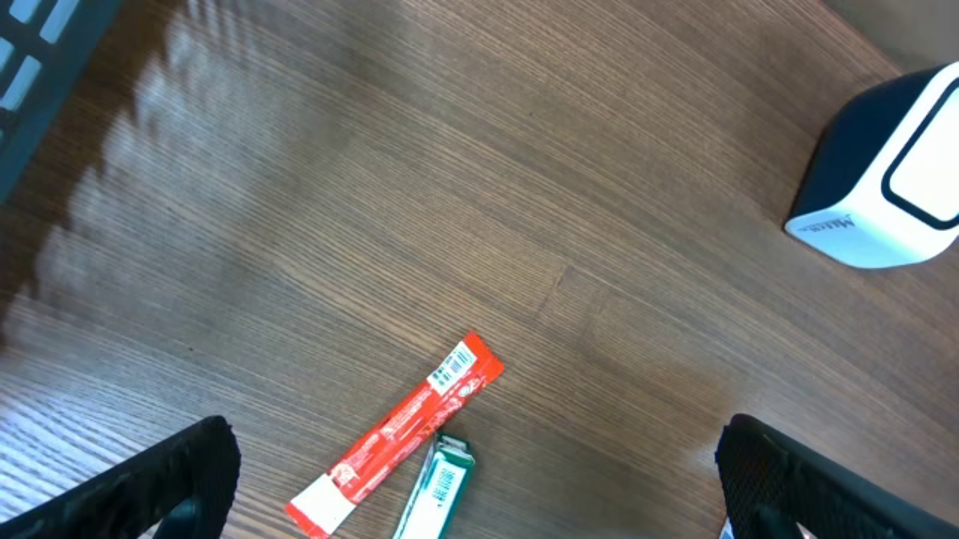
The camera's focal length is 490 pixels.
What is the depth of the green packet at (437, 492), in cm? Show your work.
Actual span ~ 2.7 cm
Opposite edges: (415, 484), (459, 501)
Span in the image = sqrt((459 - 415)**2 + (501 - 484)**2) = 47 px
Depth = focal length * actual span / span in the image = 490 * 2.7 / 47 = 28.1 cm
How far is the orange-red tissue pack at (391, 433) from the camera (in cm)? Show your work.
Actual span ~ 2.7 cm
Opposite edges: (380, 422), (410, 453)
Span in the image = sqrt((410 - 380)**2 + (453 - 422)**2) = 43 px
Depth = focal length * actual span / span in the image = 490 * 2.7 / 43 = 30.8 cm
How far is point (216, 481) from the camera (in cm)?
8.8
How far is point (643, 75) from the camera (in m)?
0.348
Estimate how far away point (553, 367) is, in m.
0.334
